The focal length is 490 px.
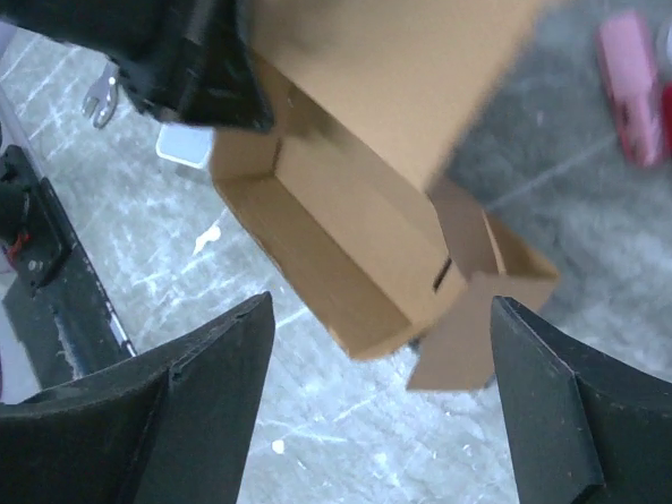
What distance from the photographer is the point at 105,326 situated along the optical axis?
18.95 inches

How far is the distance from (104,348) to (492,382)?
360mm

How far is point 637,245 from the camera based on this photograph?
0.236 meters

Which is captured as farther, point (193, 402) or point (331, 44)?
point (331, 44)

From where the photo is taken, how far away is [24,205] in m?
0.570

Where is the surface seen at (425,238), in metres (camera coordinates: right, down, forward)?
(0.053, -0.008, 0.285)

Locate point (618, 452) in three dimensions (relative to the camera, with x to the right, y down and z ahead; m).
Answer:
(0.036, 0.025, 0.058)

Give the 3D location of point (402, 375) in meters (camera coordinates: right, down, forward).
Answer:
(0.042, 0.076, 0.301)

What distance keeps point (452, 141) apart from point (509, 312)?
101 millimetres

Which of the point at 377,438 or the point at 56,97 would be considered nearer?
the point at 377,438

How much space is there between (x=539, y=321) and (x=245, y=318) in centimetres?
7.1

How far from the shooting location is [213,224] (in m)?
0.422

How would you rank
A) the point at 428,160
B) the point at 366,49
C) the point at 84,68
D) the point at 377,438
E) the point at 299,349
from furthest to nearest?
the point at 84,68
the point at 299,349
the point at 377,438
the point at 366,49
the point at 428,160

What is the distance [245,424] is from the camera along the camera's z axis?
0.406ft

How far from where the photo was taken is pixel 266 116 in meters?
0.348

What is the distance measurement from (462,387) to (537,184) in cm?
12.3

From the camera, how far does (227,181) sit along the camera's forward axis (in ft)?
1.209

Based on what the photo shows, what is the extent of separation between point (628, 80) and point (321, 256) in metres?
0.208

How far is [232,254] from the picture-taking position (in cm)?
40.4

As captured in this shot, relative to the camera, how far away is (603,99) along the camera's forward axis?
10.12 inches

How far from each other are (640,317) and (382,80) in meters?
0.174

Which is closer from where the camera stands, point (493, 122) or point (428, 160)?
point (428, 160)

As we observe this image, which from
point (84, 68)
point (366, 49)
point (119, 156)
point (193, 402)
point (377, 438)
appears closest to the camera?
point (193, 402)
